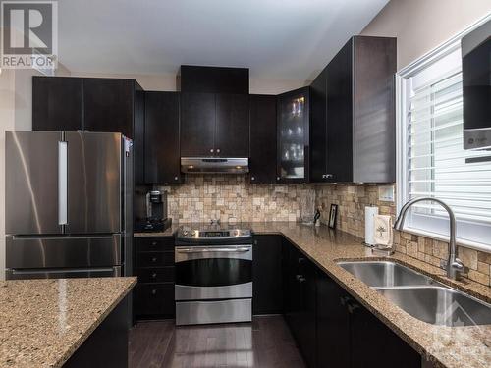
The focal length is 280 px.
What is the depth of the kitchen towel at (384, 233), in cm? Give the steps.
Endpoints: (385, 214), (385, 248)
True size ≈ 22.8 cm
Size in pixels = 248 − 214 = 34 px
Depth = focal length × true size / size in pixels = 280 × 22.8 / 34 = 187.8 cm
